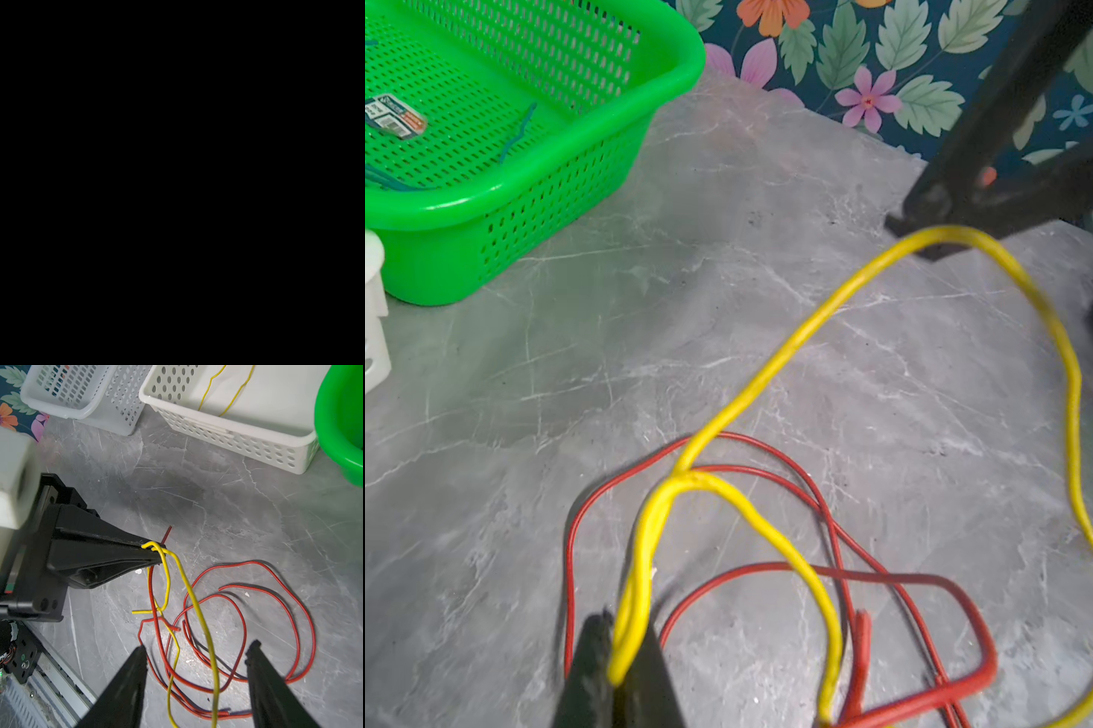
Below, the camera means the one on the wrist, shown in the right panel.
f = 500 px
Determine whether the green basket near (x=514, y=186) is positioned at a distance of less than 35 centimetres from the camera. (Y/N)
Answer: Y
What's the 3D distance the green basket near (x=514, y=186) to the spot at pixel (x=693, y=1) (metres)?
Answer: 0.461 metres
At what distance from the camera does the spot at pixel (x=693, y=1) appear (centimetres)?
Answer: 54.9 centimetres
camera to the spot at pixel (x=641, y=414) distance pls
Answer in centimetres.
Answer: 26.8 centimetres
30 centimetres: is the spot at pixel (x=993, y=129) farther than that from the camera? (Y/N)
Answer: N
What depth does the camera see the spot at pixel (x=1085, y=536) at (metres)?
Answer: 0.325 metres
